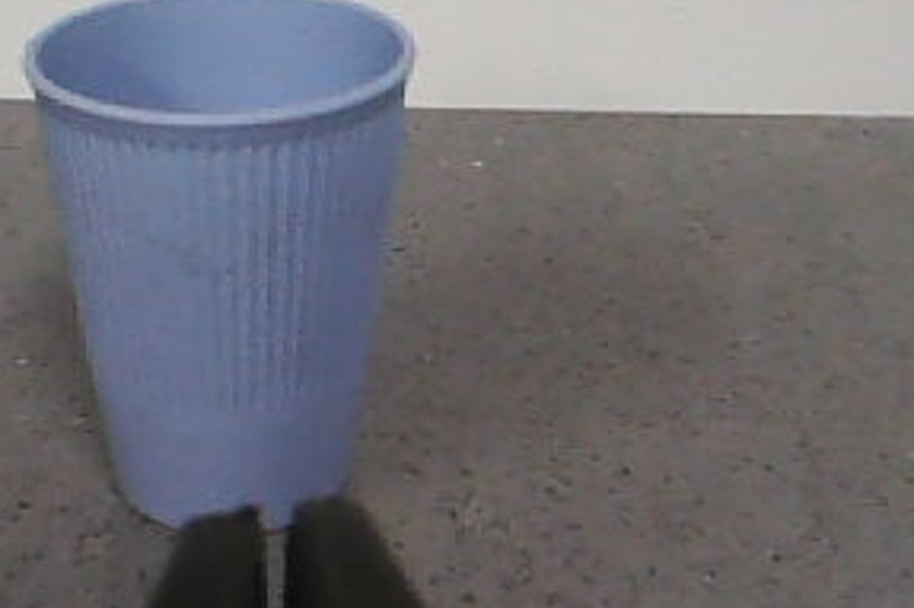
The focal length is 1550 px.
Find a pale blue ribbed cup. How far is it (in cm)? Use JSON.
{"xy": [224, 122], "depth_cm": 29.2}
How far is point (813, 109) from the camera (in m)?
0.57
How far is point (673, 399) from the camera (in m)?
0.40
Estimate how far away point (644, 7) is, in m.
0.56
